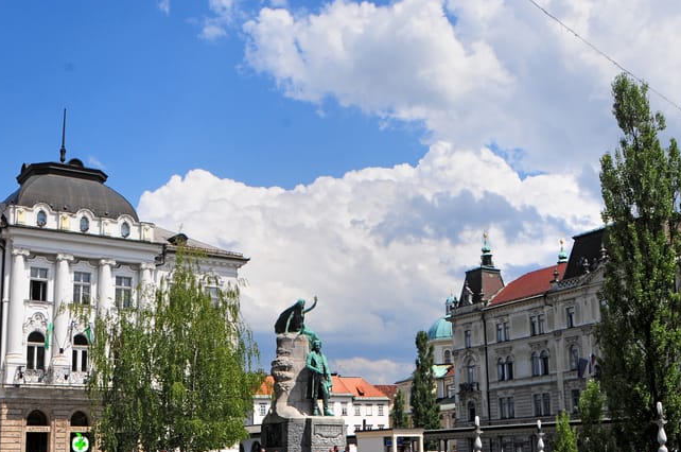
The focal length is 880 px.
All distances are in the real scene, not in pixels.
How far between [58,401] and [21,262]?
27.6ft

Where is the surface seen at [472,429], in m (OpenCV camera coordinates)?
(10.37, 15.98, 68.74)

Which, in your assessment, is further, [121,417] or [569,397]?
[569,397]

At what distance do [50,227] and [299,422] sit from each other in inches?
1069

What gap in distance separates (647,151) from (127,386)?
23.2 meters

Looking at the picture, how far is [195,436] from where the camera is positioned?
35681 millimetres

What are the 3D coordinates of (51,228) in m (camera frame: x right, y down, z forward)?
(-17.31, 0.16, 51.98)

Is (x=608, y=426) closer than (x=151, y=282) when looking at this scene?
Yes

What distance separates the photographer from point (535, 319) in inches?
3073

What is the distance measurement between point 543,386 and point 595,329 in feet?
135

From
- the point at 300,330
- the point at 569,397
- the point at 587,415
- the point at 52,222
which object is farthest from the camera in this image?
the point at 569,397

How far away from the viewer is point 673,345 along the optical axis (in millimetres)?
32974

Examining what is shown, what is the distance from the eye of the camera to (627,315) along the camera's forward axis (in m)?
33.9

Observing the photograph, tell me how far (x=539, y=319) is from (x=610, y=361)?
44.4m

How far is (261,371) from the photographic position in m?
42.0

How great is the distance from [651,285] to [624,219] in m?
3.03

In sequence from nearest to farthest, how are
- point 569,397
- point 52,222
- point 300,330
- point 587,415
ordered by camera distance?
point 300,330 → point 587,415 → point 52,222 → point 569,397

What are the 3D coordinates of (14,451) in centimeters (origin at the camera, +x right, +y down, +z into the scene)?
(-1814, 1253, 4772)

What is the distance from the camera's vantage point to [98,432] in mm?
37116

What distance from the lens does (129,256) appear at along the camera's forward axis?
54457 mm

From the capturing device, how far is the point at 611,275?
114 ft

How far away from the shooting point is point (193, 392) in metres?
36.4

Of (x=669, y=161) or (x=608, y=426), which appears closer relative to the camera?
(x=669, y=161)
